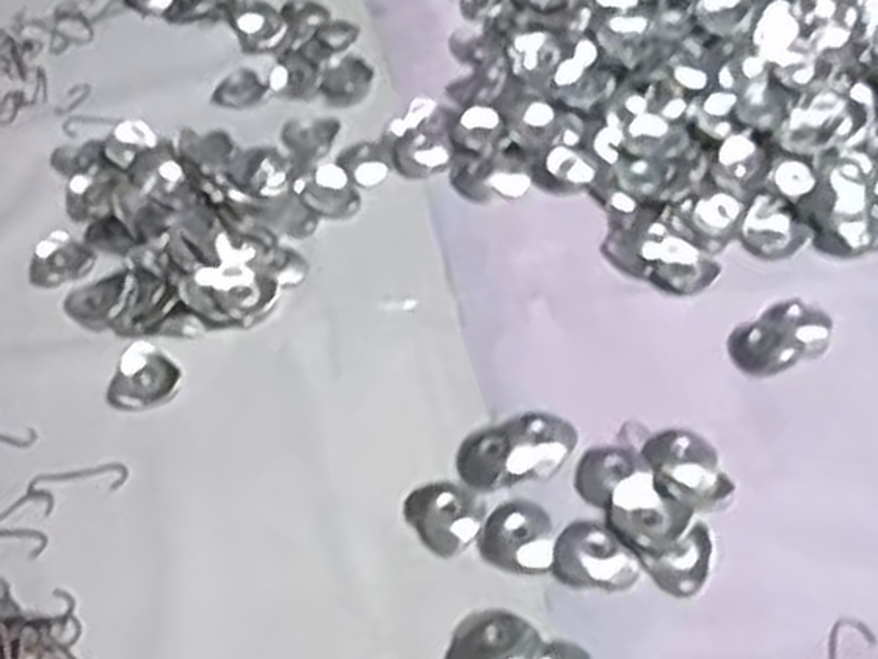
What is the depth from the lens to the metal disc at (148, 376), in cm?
64.9
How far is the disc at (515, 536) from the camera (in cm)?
57.9
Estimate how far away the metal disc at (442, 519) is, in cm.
58.8
